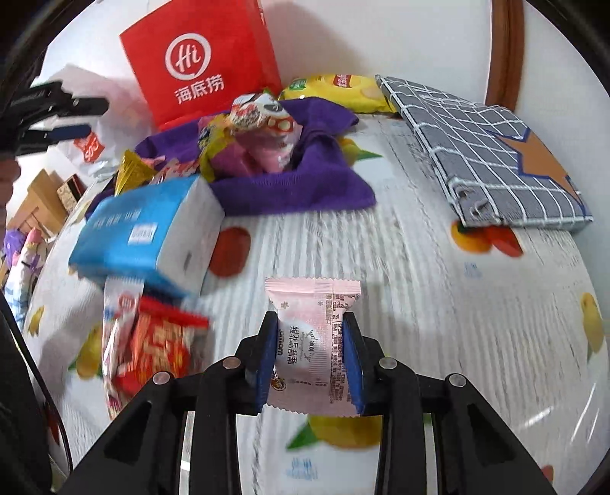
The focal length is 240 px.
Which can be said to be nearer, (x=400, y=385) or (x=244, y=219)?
(x=400, y=385)

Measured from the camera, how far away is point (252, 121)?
156mm

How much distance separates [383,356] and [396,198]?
152 mm

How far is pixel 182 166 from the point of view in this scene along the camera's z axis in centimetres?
23.4

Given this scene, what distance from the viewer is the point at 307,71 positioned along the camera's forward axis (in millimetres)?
341

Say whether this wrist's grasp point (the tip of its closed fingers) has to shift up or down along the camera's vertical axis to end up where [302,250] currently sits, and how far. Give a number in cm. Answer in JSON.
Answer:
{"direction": "up", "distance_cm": 4.3}

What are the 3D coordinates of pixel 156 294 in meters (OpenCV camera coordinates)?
(-0.119, 0.027, 0.153)

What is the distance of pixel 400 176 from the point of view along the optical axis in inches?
8.25

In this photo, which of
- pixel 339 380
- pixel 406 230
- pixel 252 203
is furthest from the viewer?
pixel 252 203

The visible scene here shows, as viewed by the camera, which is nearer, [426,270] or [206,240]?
[426,270]

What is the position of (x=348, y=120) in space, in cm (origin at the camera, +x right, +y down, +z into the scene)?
(4.9, -17.6, 25.7)

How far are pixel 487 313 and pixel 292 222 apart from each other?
0.556 feet

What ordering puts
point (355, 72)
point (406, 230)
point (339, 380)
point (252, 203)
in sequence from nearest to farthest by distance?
point (339, 380), point (406, 230), point (252, 203), point (355, 72)

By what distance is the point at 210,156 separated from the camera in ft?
0.665

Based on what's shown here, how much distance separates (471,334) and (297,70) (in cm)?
48.1

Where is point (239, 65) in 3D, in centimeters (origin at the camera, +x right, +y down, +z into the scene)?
(-10.1, -27.9, 24.0)

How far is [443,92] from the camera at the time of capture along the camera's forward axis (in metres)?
0.317

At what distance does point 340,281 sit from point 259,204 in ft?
0.352

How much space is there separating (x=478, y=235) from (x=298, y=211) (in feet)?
0.518

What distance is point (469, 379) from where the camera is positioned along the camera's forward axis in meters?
0.107

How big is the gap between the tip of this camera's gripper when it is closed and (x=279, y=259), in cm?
6.4

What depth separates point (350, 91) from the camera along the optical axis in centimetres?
29.3

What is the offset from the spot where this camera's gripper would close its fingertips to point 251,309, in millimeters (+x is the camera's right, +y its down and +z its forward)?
(-41, -2, 27)

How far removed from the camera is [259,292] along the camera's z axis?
0.532ft

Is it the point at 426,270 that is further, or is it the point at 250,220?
the point at 250,220

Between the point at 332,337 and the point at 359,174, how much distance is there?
0.168 meters

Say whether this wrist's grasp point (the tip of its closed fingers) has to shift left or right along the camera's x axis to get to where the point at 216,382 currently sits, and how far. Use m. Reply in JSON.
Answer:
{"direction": "left", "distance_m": 0.031}
